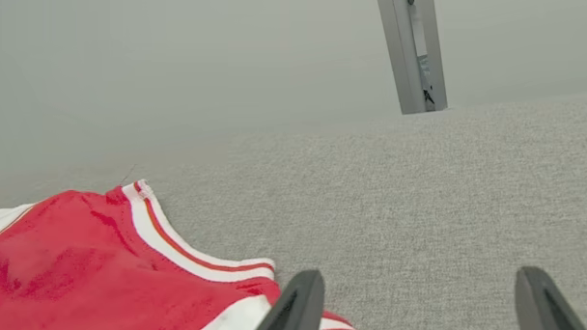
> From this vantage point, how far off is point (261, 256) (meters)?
About 0.244 meters from the camera.
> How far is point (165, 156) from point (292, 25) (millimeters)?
The distance is about 304 millimeters.
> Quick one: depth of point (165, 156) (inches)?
Roughly 16.7 inches from the viewpoint.
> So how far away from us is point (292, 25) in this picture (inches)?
It's roughly 25.8 inches from the lens.
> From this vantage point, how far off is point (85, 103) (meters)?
It's about 0.791 meters away.
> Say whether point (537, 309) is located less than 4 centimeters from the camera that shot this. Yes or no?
No.
